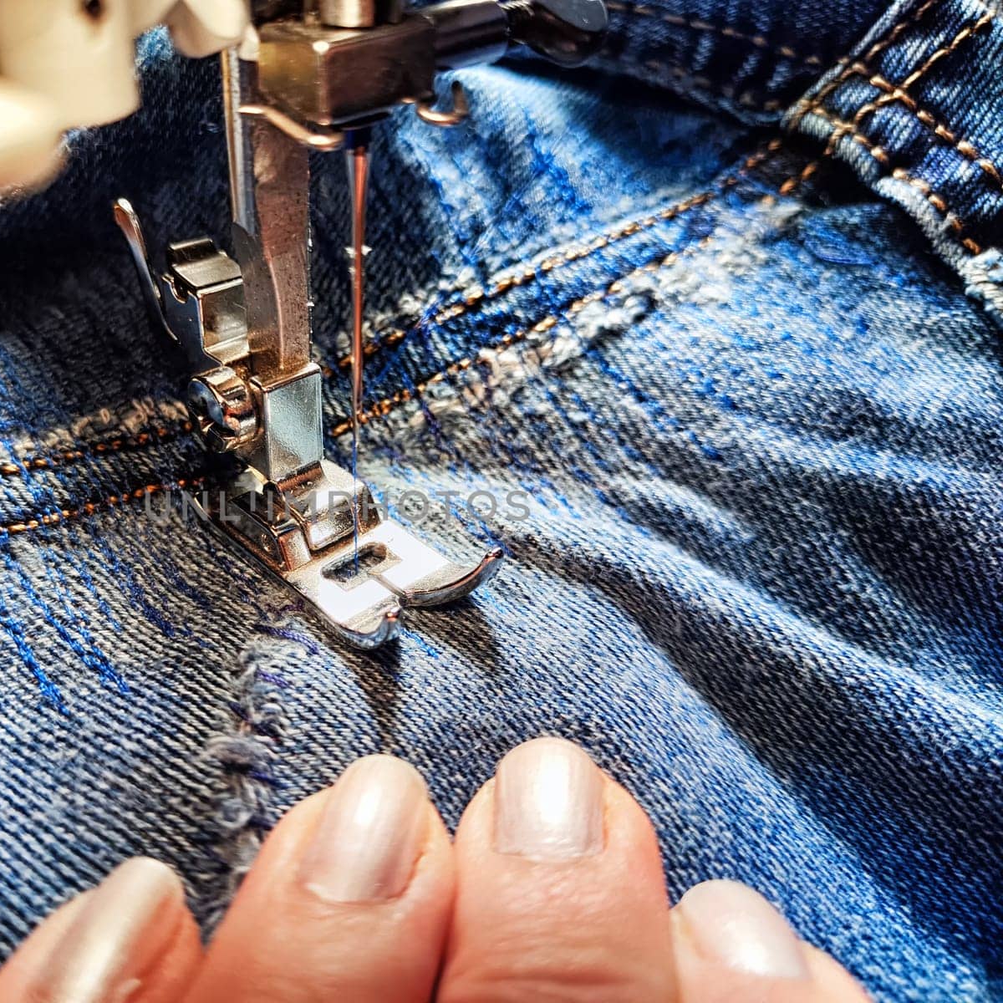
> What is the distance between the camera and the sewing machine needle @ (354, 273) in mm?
116
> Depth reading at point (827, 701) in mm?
125
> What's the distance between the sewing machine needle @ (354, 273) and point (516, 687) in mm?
35
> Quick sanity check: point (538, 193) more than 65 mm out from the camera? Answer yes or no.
yes
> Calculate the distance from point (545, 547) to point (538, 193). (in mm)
38
